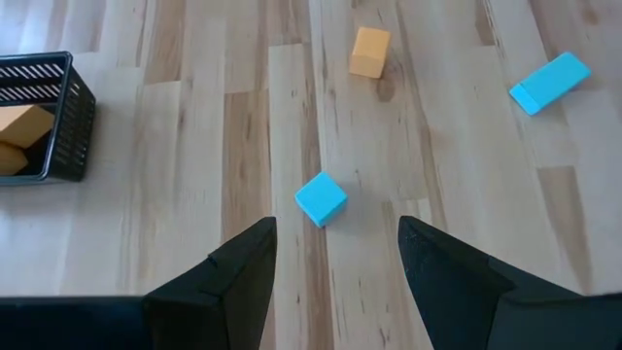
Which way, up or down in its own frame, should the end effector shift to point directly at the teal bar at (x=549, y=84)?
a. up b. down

a. up

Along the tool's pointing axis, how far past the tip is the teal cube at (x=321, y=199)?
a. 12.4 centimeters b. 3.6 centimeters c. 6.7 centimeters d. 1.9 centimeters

a. 12.4 centimeters

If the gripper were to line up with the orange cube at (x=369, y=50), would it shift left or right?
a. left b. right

b. right

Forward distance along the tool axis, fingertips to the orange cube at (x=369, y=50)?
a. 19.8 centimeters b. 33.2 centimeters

a. 19.8 centimeters

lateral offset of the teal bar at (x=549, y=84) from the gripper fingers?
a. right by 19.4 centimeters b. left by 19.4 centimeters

a. right by 19.4 centimeters

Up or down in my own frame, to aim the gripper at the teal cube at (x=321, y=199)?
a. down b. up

a. down

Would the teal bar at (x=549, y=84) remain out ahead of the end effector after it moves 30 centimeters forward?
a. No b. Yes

a. No

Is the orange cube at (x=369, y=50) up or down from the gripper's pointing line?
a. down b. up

b. up

